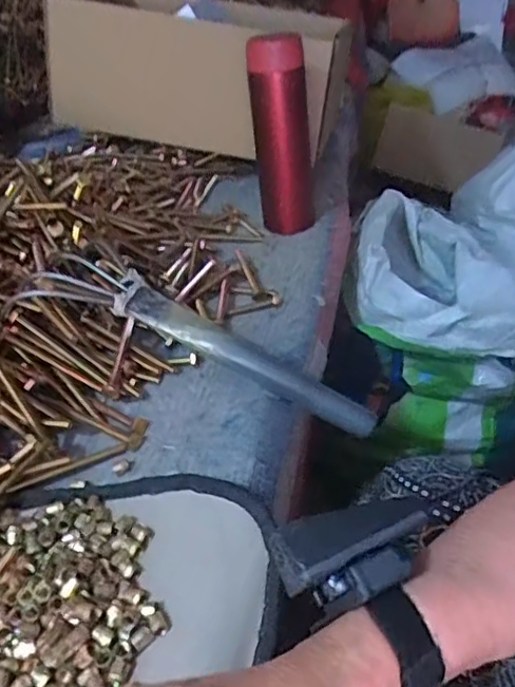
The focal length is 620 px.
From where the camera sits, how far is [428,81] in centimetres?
228.1

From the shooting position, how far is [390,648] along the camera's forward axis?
25.3 centimetres

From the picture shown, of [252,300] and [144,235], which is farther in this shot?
[144,235]

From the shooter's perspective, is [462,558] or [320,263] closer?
[462,558]

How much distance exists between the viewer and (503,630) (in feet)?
0.912

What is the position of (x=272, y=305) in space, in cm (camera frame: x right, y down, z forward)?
(1.5, -3.7, 60.7)

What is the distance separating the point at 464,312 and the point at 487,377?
10.8 cm

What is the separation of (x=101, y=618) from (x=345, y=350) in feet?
1.578

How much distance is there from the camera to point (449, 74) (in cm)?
212.0

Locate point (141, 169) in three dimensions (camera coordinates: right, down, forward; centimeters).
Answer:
(-15.4, -23.2, 84.0)

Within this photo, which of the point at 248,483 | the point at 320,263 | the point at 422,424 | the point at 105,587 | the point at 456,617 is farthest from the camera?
the point at 422,424

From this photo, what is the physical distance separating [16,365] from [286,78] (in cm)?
40.2

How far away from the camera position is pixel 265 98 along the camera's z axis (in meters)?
0.676

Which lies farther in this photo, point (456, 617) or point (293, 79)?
point (293, 79)

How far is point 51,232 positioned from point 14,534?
0.882 feet

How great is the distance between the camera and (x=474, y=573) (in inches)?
11.29

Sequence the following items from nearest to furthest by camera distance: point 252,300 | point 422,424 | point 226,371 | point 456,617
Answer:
point 456,617 → point 226,371 → point 252,300 → point 422,424

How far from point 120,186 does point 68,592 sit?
22.15 inches

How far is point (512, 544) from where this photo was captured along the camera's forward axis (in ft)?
0.983

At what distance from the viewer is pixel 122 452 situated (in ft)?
1.525

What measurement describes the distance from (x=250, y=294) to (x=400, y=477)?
280 mm

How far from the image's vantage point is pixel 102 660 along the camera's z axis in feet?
1.115

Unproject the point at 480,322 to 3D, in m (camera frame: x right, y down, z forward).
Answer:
(0.242, -0.023, 0.671)
